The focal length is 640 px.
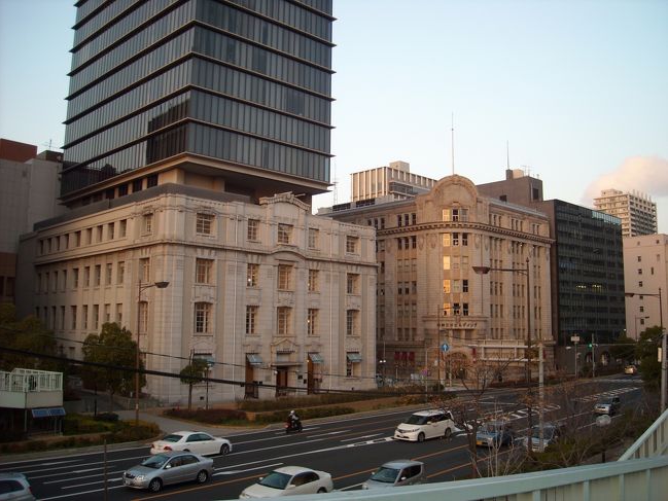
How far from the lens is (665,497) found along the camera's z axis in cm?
1104

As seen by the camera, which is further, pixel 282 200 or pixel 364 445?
pixel 282 200

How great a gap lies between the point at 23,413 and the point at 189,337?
19.0 meters

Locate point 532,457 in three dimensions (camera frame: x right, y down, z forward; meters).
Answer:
(8.15, 8.49, 26.37)

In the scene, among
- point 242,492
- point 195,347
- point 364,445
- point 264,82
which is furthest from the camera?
point 264,82

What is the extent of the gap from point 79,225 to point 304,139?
27.8 m

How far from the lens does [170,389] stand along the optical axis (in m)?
56.4

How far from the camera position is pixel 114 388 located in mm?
49423

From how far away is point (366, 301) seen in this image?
245ft

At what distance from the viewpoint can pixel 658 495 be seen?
10.7 metres

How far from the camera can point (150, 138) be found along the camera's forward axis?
242 ft

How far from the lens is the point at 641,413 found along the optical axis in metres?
37.0

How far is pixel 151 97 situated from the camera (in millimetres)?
74358

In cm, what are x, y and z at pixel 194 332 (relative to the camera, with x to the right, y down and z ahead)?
(-1280, 753, 5874)

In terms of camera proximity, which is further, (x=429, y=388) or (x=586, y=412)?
(x=429, y=388)

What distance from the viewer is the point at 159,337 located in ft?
186

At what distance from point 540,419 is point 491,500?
24.4 meters

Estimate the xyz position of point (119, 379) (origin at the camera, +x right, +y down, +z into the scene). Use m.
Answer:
(-16.36, 9.83, 49.08)

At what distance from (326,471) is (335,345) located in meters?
40.1

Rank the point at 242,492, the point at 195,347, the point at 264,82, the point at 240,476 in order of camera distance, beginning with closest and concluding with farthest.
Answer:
the point at 242,492 < the point at 240,476 < the point at 195,347 < the point at 264,82

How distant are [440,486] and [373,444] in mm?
31864

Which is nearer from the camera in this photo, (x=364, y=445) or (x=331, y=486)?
(x=331, y=486)

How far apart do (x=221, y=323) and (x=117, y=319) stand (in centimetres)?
1082
